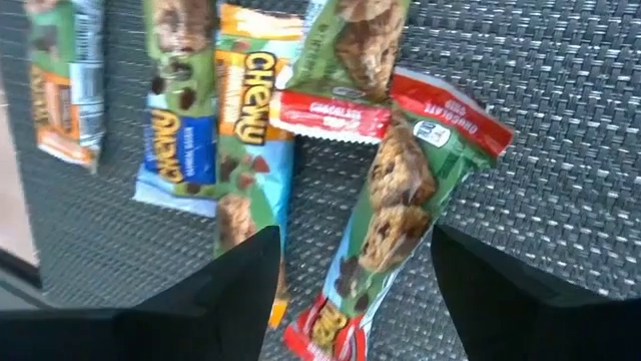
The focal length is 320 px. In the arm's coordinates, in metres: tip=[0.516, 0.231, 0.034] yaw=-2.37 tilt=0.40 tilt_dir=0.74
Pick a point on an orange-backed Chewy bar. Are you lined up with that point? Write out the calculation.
Orange-backed Chewy bar: at (245, 130)
Spot straight below the gripper: (363, 225)
Offset right in the picture ≈ -0.044 m
Offset up in the picture ≈ 0.032 m
Picture right, in the arm's axes = (cos(yaw), sin(yaw)) = (cos(-2.37), sin(-2.37)) = (-0.717, -0.697)
Picture up, in the arm's axes = (-sin(yaw), cos(yaw)) = (0.697, -0.717)
Move = offset right × picture right + offset up × picture up = -0.044 × (-0.717, -0.697) + 0.032 × (0.697, -0.717) = (0.054, 0.008) m
New position = tip + move = (0.516, 0.231) + (0.054, 0.008) = (0.570, 0.239) m
Distance to move = √(0.054² + 0.008²) = 0.055 m
Lined up (within 0.02 m)? 0.055 ≥ 0.02, so no
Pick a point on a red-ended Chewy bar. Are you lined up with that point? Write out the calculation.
Red-ended Chewy bar: at (402, 210)
Spot straight below the gripper: (363, 225)
Offset right in the picture ≈ 0.014 m
Offset up in the picture ≈ 0.009 m
Picture right, in the arm's axes = (cos(yaw), sin(yaw)) = (cos(-2.37), sin(-2.37)) = (-0.717, -0.697)
Picture up, in the arm's axes = (-sin(yaw), cos(yaw)) = (0.697, -0.717)
Move = offset right × picture right + offset up × picture up = 0.014 × (-0.717, -0.697) + 0.009 × (0.697, -0.717) = (-0.004, -0.016) m
New position = tip + move = (0.516, 0.231) + (-0.004, -0.016) = (0.512, 0.215) m
Distance to move = √((-0.004)² + (-0.016)²) = 0.016 m
Lined up (within 0.02 m)? 0.016 < 0.02, so yes
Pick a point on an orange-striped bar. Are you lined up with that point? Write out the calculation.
Orange-striped bar: at (65, 90)
Spot straight below the gripper: (363, 225)
Offset right in the picture ≈ -0.141 m
Offset up in the picture ≈ 0.045 m
Picture right, in the arm's axes = (cos(yaw), sin(yaw)) = (cos(-2.37), sin(-2.37)) = (-0.717, -0.697)
Picture up, in the arm's axes = (-sin(yaw), cos(yaw)) = (0.697, -0.717)
Move = offset right × picture right + offset up × picture up = -0.141 × (-0.717, -0.697) + 0.045 × (0.697, -0.717) = (0.132, 0.066) m
New position = tip + move = (0.516, 0.231) + (0.132, 0.066) = (0.648, 0.297) m
Distance to move = √(0.132² + 0.066²) = 0.148 m
Lined up (within 0.02 m)? 0.148 ≥ 0.02, so no
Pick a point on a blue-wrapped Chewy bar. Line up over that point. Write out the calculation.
Blue-wrapped Chewy bar: at (176, 150)
Spot straight below the gripper: (363, 225)
Offset right in the picture ≈ -0.079 m
Offset up in the picture ≈ 0.021 m
Picture right, in the arm's axes = (cos(yaw), sin(yaw)) = (cos(-2.37), sin(-2.37)) = (-0.717, -0.697)
Picture up, in the arm's axes = (-sin(yaw), cos(yaw)) = (0.697, -0.717)
Move = offset right × picture right + offset up × picture up = -0.079 × (-0.717, -0.697) + 0.021 × (0.697, -0.717) = (0.071, 0.040) m
New position = tip + move = (0.516, 0.231) + (0.071, 0.040) = (0.587, 0.271) m
Distance to move = √(0.071² + 0.040²) = 0.081 m
Lined up already (within 0.02 m)? 0.081 ≥ 0.02, so no
